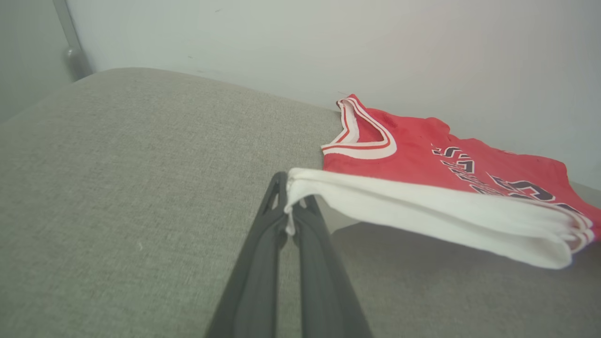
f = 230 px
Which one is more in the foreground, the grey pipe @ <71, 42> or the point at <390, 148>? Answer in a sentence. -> When the grey pipe @ <71, 42> and the point at <390, 148> are compared by distance to the camera, the closer is the point at <390, 148>.
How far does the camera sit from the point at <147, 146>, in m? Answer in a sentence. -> The range from the camera to the point at <147, 146> is 0.215 meters.
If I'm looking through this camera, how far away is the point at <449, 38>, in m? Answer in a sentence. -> Seen from the camera, the point at <449, 38> lies at a depth of 0.436 meters.
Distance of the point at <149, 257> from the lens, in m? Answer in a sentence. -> The point at <149, 257> lies at roughly 0.147 meters from the camera.
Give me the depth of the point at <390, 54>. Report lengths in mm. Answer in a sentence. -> The depth of the point at <390, 54> is 469 millimeters.
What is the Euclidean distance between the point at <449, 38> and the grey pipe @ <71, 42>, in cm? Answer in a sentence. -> Going straight from the point at <449, 38> to the grey pipe @ <71, 42> covers 83.2 centimeters.
